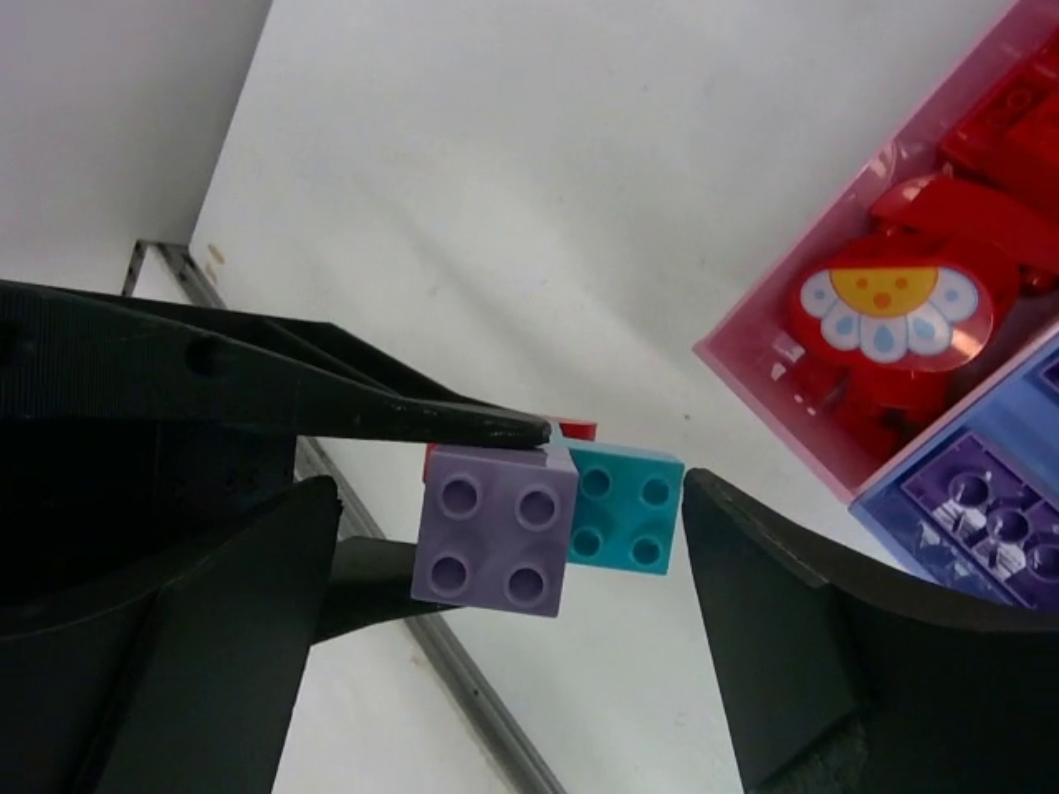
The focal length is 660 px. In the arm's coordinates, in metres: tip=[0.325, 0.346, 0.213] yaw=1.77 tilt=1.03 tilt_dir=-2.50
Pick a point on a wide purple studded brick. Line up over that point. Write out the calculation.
Wide purple studded brick: at (498, 505)
Spot straight below the gripper: (509, 486)
Error right in the image ≈ 0.007 m
Error up in the image ≈ -0.002 m
Image right, in the arm's axes = (cos(yaw), sin(yaw)) = (cos(1.77), sin(1.77)) = (-0.198, 0.980)
Image up, in the arm's axes = (-sin(yaw), cos(yaw)) = (-0.980, -0.198)
Move = error right · image right + error up · image up = 0.007 · (-0.198, 0.980) + (-0.002) · (-0.980, -0.198) = (0.001, 0.007) m
New position = tip + move = (0.325, 0.346) + (0.001, 0.007) = (0.326, 0.353) m
Distance to move = √(0.001² + 0.007²) = 0.007 m
Lined up already (within 0.02 m)? 0.007 < 0.02, so yes
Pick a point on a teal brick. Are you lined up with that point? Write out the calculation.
Teal brick: at (626, 505)
Spot straight below the gripper: (509, 486)
Error right in the image ≈ 0.014 m
Error up in the image ≈ -0.007 m
Image right, in the arm's axes = (cos(yaw), sin(yaw)) = (cos(1.77), sin(1.77)) = (-0.198, 0.980)
Image up, in the arm's axes = (-sin(yaw), cos(yaw)) = (-0.980, -0.198)
Move = error right · image right + error up · image up = 0.014 · (-0.198, 0.980) + (-0.007) · (-0.980, -0.198) = (0.004, 0.015) m
New position = tip + move = (0.325, 0.346) + (0.004, 0.015) = (0.329, 0.361) m
Distance to move = √(0.004² + 0.015²) = 0.016 m
Lined up (within 0.02 m)? 0.016 < 0.02, so yes
